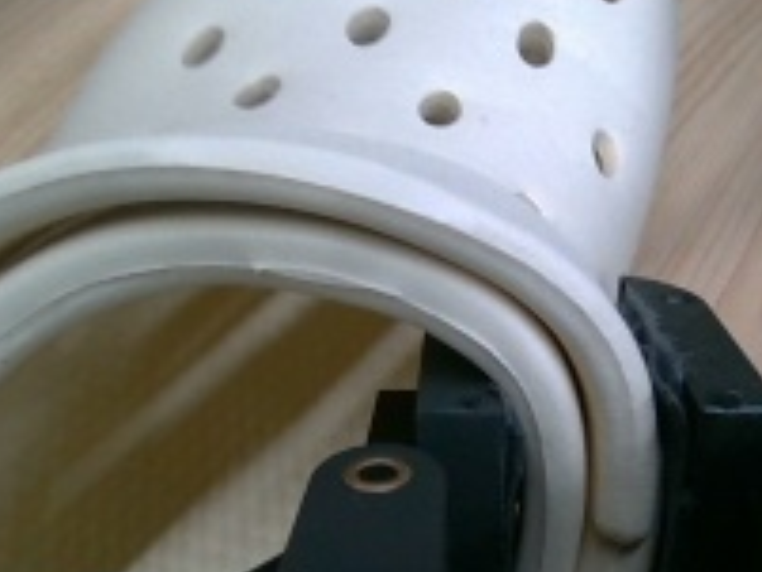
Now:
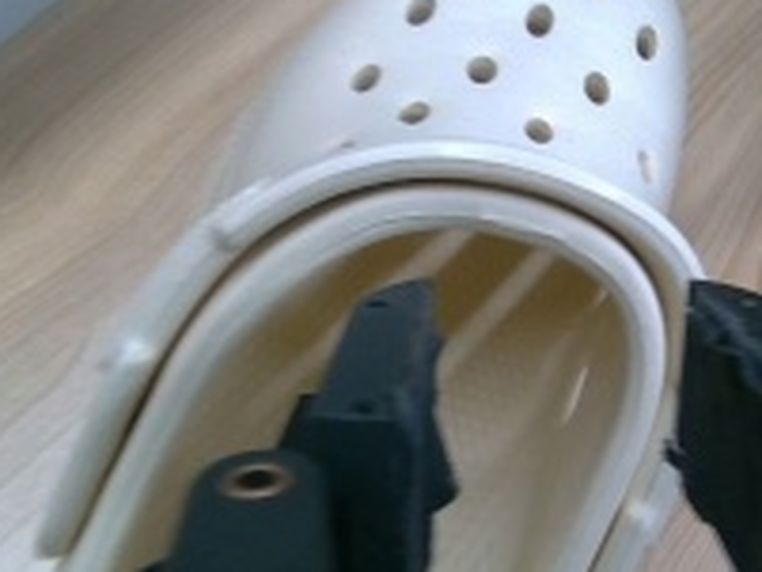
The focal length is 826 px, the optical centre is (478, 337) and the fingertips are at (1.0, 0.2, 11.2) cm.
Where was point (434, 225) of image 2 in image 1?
[183, 283]
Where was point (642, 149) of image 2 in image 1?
[600, 128]
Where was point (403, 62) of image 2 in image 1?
[257, 21]
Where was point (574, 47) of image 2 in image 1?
out of view
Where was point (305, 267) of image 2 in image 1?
out of view
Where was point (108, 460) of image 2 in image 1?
out of view
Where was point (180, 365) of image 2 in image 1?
out of view
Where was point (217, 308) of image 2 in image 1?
out of view
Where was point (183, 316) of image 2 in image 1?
out of view
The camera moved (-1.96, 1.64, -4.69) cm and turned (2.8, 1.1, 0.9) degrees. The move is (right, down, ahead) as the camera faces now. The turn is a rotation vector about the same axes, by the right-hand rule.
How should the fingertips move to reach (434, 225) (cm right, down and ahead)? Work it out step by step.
Match in image 1: (183, 283)
Lens distortion: small
Without the rotation = (183, 283) rotated by (-2.8, -1.1, -0.9) degrees = (165, 328)
Disparity in x = 165 - 434 = -269 px
Pixels from centre = 165 - 478 = -313 px
Depth = (focal length × move right - pixels from centre × move ahead) / disparity = (826 × (-1.96) - (-313) × (-4.69)) / (-269) = (-1618.96 - 1467.97) / (-269) = -3086.93 / (-269) = 11.5 cm
Right of the camera = (x - centre x) × depth / focal length = (434 - 478) × 11.5 / 826 = -0.6 cm
Down from the camera = (y - centre y) × depth / focal length = (225 - 337) × 11.5 / 826 = -1.6 cm
From the fingertips = (right, down, depth) - fingertips = (-0.6, -1.6, 11.5) - (1.0, 0.2, 11.2) = (-1.6, -1.8, 0.3) cm
Between the fingers? maybe
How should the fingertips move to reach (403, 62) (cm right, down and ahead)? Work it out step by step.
Match in image 1: (257, 21)
Lens distortion: small
Without the rotation = (257, 21) rotated by (-2.8, -1.1, -0.9) degrees = (239, 68)
Disparity in x = 239 - 403 = -164 px
Pixels from centre = 239 - 478 = -239 px
Depth = (focal length × move right - pixels from centre × move ahead) / disparity = (826 × (-1.96) - (-239) × (-4.69)) / (-164) = (-1618.96 - 1120.91) / (-164) = -2739.87 / (-164) = 16.7 cm
Right of the camera = (x - centre x) × depth / focal length = (403 - 478) × 16.7 / 826 = -1.5 cm
Down from the camera = (y - centre y) × depth / focal length = (62 - 337) × 16.7 / 826 = -5.6 cm
From the fingertips = (right, down, depth) - fingertips = (-1.5, -5.6, 16.7) - (1.0, 0.2, 11.2) = (-2.5, -5.8, 5.5) cm
Between the fingers? no
